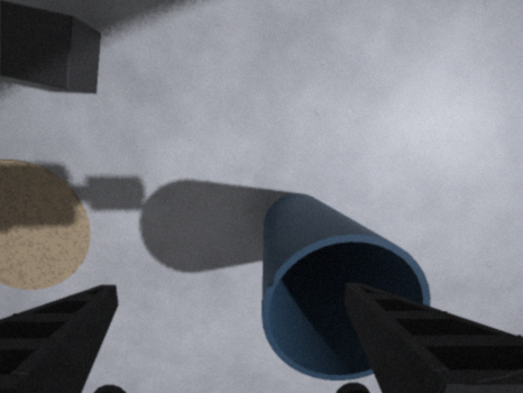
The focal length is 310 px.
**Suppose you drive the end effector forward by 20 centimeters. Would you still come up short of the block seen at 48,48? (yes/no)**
no

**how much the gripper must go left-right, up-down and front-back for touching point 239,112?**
right: 0.6 centimeters, up: 5.0 centimeters, forward: 13.4 centimeters

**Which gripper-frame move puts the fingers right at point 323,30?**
right: 5.9 centimeters, up: 10.0 centimeters, forward: 13.5 centimeters

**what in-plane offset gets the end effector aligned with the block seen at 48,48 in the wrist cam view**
left: 9.7 centimeters, up: 8.3 centimeters

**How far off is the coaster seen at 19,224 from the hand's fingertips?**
20.4 centimeters

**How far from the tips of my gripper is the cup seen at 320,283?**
11.7 centimeters

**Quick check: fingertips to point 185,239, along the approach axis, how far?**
13.2 centimeters

